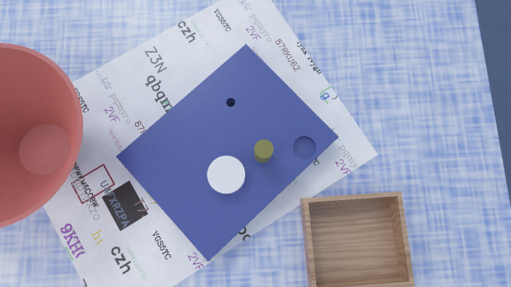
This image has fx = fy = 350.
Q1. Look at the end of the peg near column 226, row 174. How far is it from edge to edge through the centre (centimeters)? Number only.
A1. 4.1

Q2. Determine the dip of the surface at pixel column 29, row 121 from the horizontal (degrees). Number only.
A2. 60

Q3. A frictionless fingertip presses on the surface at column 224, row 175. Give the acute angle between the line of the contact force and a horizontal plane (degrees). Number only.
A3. 90

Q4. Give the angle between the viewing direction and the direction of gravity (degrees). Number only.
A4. 10

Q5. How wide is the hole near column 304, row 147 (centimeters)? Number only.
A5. 2.7

